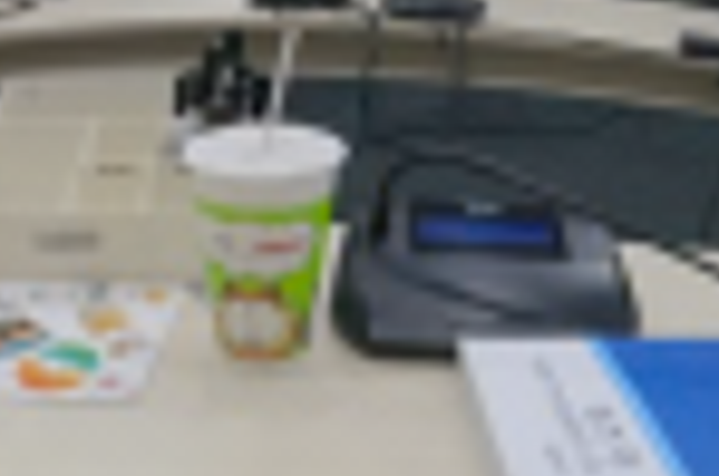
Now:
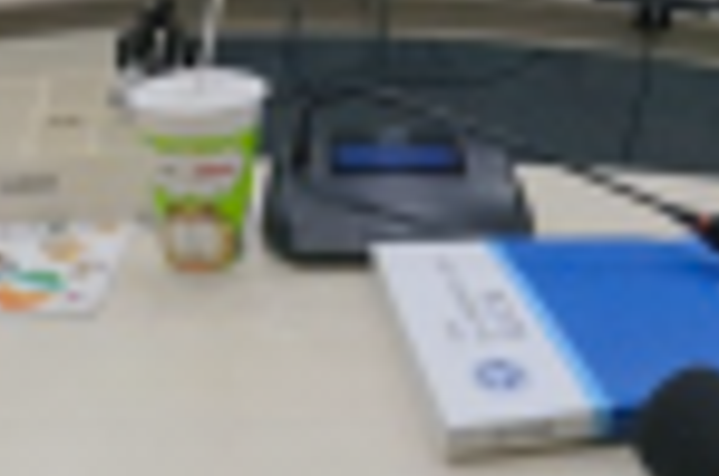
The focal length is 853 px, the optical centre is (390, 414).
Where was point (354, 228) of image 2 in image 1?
[437, 315]
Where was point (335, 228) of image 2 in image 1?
[415, 314]
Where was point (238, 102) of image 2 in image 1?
[308, 168]
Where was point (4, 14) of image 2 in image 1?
[65, 41]
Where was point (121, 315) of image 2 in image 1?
[163, 408]
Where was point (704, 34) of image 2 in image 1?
out of view
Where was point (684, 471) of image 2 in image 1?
out of view
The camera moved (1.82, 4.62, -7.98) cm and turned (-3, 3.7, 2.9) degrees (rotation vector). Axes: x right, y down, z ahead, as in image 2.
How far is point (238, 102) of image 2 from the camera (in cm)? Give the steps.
In image 1: (308, 168)
Lens distortion: too large to triangulate
Depth ≈ 51.6 cm
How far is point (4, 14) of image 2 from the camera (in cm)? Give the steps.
In image 1: (65, 41)
Lens distortion: too large to triangulate
Depth ≈ 147.6 cm
